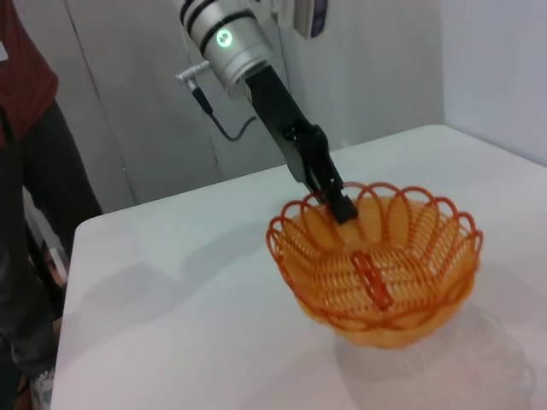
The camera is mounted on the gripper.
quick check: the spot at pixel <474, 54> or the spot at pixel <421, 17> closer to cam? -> the spot at pixel <474, 54>
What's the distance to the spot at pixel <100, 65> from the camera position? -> 2013 mm
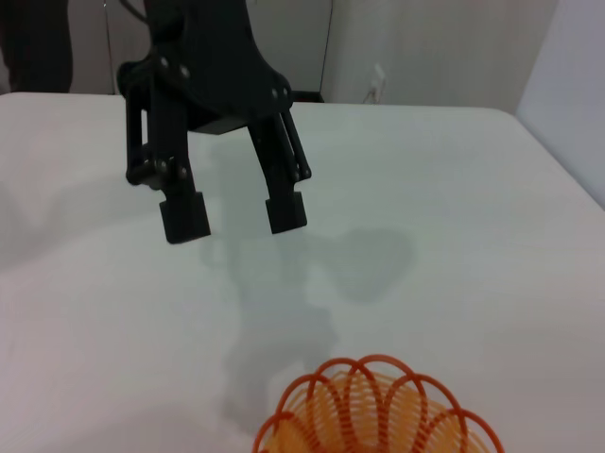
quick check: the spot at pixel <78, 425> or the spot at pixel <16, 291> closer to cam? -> the spot at pixel <78, 425>
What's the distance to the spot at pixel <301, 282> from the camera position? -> 453 mm
